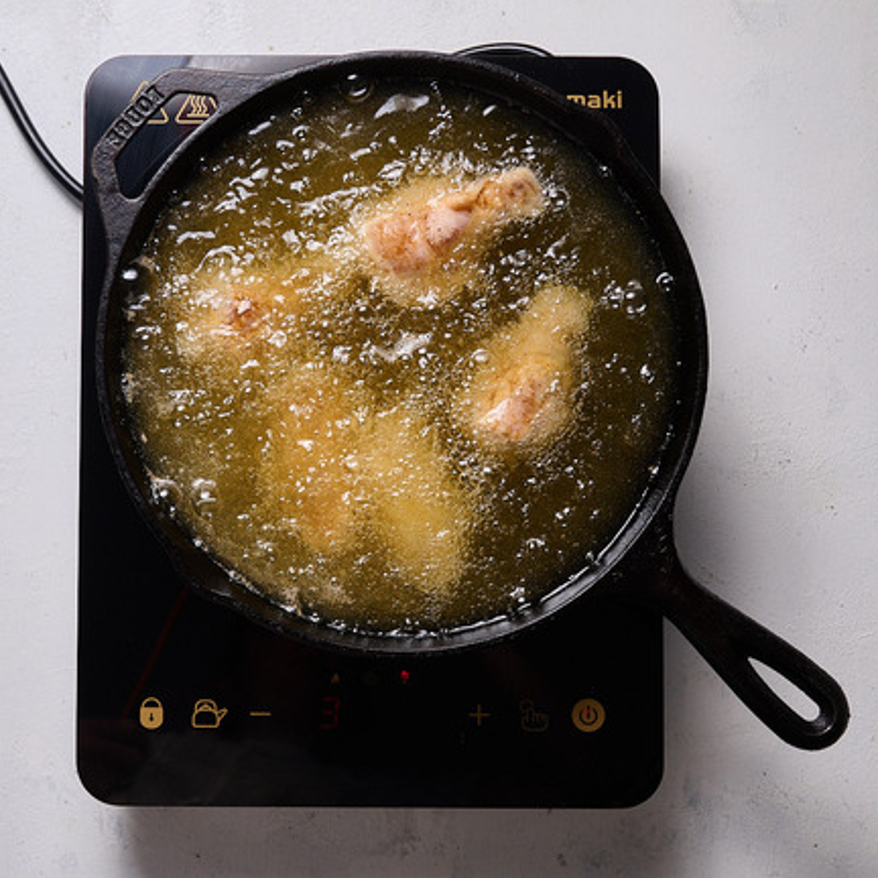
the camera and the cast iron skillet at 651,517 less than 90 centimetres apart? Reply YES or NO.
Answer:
YES
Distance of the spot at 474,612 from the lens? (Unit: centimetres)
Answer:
71.2 centimetres
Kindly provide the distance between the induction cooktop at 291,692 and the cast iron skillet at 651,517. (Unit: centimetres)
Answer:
21.1 centimetres
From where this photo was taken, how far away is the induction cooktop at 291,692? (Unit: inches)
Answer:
30.4 inches
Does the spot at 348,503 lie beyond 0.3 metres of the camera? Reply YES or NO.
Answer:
YES
